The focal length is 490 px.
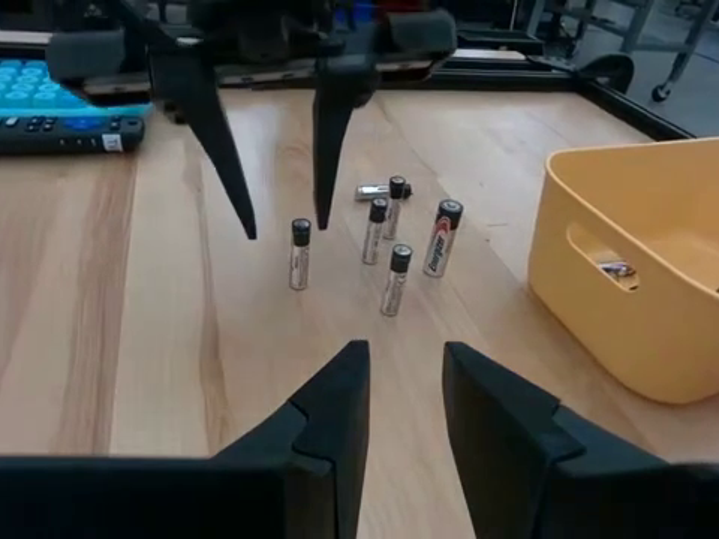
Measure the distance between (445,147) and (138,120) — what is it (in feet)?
0.881

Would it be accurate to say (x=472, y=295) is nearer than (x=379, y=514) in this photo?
No

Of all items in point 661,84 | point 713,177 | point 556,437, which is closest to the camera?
point 556,437

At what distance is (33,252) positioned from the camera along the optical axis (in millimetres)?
280

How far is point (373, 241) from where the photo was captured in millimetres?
298

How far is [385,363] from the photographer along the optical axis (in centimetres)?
24.6

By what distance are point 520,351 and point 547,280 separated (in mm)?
46

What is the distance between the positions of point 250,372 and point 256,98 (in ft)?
1.165

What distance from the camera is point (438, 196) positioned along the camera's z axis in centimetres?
38.4

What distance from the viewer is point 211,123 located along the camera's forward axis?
8.61 inches

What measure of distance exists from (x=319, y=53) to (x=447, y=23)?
0.061m

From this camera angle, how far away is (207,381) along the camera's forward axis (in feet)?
0.737

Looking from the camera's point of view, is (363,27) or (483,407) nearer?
(483,407)

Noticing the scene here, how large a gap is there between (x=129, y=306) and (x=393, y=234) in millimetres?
169

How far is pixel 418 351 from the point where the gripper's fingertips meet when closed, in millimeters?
148

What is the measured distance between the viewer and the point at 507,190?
0.404m

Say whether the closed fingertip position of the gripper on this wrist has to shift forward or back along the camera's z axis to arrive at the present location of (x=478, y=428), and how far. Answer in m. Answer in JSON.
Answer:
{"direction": "back", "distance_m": 0.028}

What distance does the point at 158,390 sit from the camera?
0.218 metres

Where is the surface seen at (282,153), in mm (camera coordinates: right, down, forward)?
(-65, -98, 411)

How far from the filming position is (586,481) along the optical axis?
5.1cm

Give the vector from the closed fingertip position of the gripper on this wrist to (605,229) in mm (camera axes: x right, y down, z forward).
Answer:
(103, -37, 115)

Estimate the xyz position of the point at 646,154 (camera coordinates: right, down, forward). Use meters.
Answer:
(0.184, -0.074, 0.308)

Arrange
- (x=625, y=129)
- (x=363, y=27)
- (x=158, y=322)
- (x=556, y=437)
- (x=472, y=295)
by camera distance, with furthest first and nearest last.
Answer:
(x=625, y=129), (x=472, y=295), (x=158, y=322), (x=363, y=27), (x=556, y=437)

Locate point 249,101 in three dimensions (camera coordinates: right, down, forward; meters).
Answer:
(-0.112, -0.172, 0.494)

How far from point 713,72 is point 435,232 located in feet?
17.157

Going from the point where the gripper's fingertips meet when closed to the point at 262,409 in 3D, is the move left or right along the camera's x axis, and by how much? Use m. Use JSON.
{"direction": "left", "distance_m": 0.054}

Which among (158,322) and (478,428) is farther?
(158,322)
